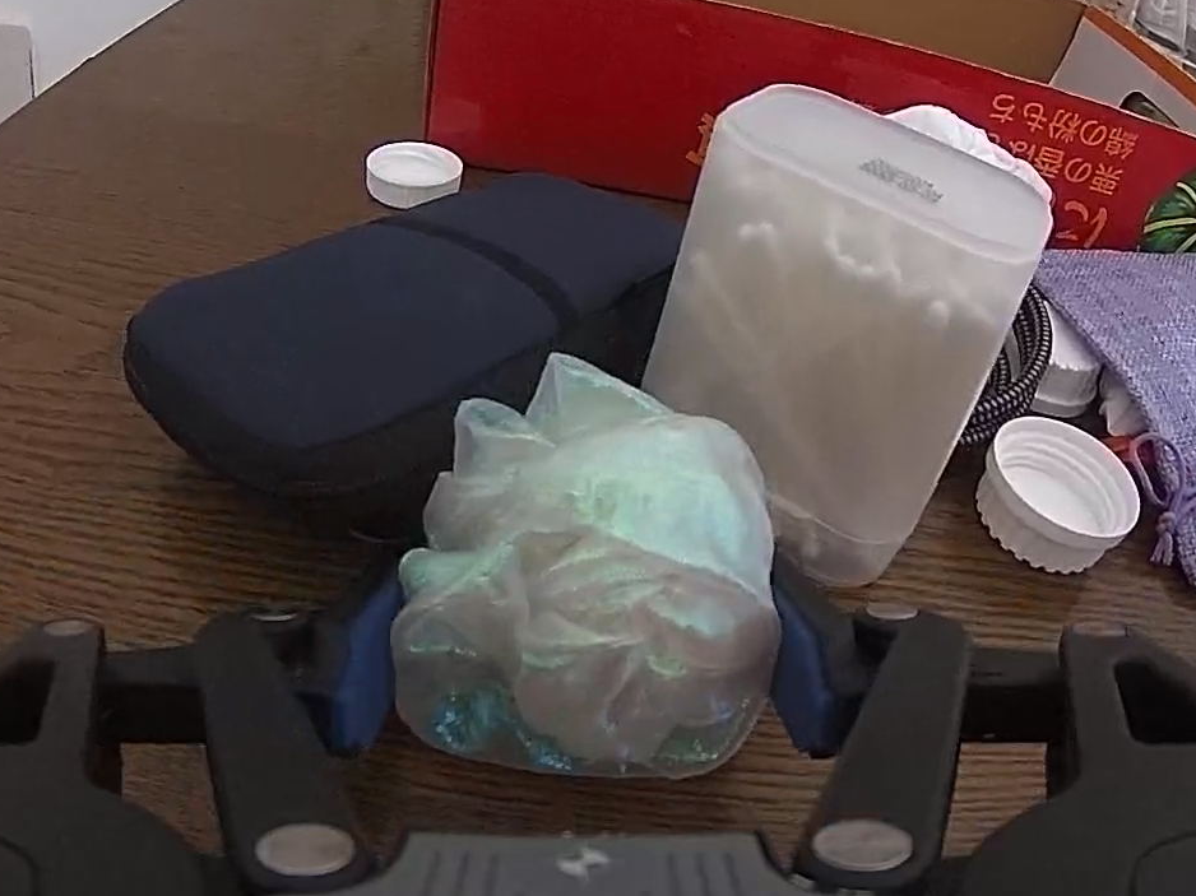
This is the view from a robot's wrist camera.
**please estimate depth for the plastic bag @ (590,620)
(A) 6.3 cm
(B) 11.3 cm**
(B)

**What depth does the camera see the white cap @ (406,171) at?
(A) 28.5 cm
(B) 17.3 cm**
(A)

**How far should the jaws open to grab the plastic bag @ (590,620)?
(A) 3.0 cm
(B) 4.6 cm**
(B)

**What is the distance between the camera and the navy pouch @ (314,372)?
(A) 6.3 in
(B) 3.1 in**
(A)

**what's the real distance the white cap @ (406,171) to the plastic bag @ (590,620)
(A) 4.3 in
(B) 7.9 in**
(B)

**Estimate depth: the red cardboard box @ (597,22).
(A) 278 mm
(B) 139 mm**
(A)

